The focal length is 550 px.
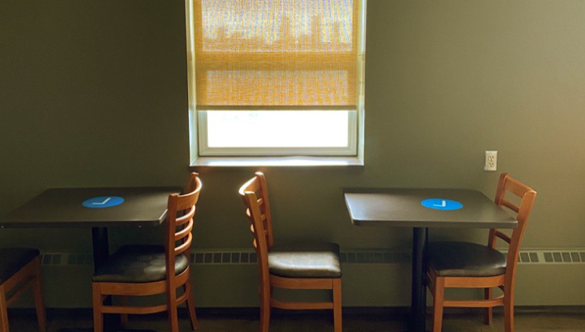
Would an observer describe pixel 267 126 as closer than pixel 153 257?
No

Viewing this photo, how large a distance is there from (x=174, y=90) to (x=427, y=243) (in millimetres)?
1586

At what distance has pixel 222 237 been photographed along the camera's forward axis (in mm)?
3223

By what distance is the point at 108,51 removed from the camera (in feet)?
9.95

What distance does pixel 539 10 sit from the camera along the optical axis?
299cm

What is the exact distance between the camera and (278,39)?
3.12 meters

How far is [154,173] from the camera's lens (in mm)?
3152

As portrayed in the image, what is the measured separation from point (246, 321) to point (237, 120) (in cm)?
117

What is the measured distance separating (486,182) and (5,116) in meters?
2.74

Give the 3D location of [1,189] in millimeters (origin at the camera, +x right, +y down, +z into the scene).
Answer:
(-1662, 132, 3156)

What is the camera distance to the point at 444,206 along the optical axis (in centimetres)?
276

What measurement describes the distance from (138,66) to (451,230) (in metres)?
2.00

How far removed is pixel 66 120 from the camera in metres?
3.10

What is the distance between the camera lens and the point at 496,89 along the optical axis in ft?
10.1

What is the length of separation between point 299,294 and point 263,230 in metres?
0.68

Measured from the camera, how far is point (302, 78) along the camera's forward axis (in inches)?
124

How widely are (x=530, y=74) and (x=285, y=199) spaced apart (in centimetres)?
153

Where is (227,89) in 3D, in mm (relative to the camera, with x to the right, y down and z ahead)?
(-372, -440, 3172)

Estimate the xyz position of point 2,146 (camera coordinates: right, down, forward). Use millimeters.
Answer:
(-1634, -113, 3121)
